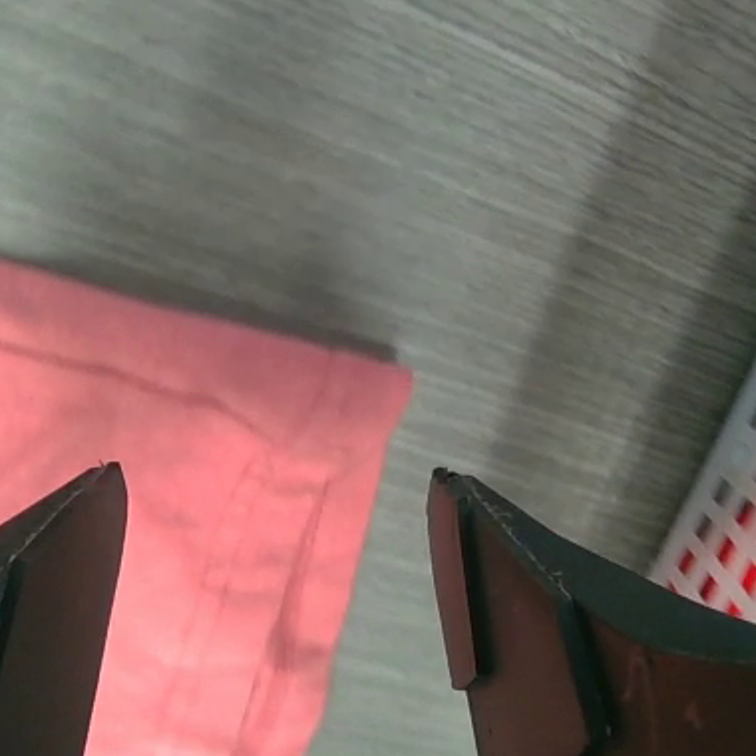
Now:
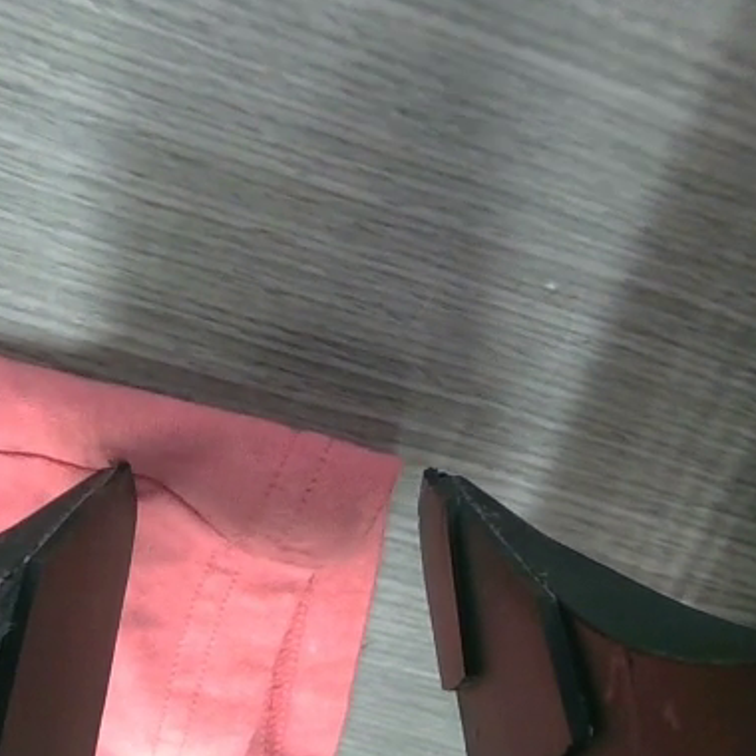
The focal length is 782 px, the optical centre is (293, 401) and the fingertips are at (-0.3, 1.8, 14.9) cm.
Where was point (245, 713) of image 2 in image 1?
[267, 604]
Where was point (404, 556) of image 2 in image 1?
[401, 462]
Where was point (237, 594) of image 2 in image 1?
[265, 497]
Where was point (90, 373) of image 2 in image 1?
[162, 298]
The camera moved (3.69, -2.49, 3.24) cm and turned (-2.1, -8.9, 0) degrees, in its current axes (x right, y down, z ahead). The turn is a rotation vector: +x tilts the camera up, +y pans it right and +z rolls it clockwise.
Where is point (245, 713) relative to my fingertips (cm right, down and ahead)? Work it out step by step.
Match in image 1: (267, 604)
Lens distortion: small
With the camera's turn undone = (267, 604) rotated by (2.1, 8.9, 0) degrees = (389, 575)
Shift in x = 389 - 245 = 144 px
Pixels from centre = 389 - 293 = 96 px
Depth = (focal length * move right - pixels from centre * move ahead) / shift = (782 * 3.69 - 96 * 3.24) / 144 = (2885.58 - 311.04) / 144 = 2574.54 / 144 = 17.9 cm
Right of the camera = (x - centre x) * depth / focal length = (245 - 293) * 17.9 / 782 = -1.1 cm
Down from the camera = (y - centre y) * depth / focal length = (713 - 401) * 17.9 / 782 = 7.1 cm
Offset = (right, down, depth) - fingertips = (-1.1, 7.1, 17.9) - (-0.3, 1.8, 14.9) = (-0.8, 5.3, 3.0) cm
If I closed now, would that point be between the fingertips? no
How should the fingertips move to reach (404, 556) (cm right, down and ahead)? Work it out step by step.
Match in image 1: (401, 462)
Lens distortion: small
With the camera's turn undone = (401, 462) rotated by (2.1, 8.9, 0) degrees = (528, 435)
Shift in x = 528 - 404 = 124 px
Pixels from centre = 528 - 293 = 235 px
Depth = (focal length * move right - pixels from centre * move ahead) / shift = (782 * 3.69 - 235 * 3.24) / 124 = (2885.58 - 761.4) / 124 = 2124.18 / 124 = 17.1 cm
Right of the camera = (x - centre x) * depth / focal length = (404 - 293) * 17.1 / 782 = 2.4 cm
Down from the camera = (y - centre y) * depth / focal length = (556 - 401) * 17.1 / 782 = 3.4 cm
Offset = (right, down, depth) - fingertips = (2.4, 3.4, 17.1) - (-0.3, 1.8, 14.9) = (2.7, 1.6, 2.2) cm
If I closed now, would that point be between the fingertips? no
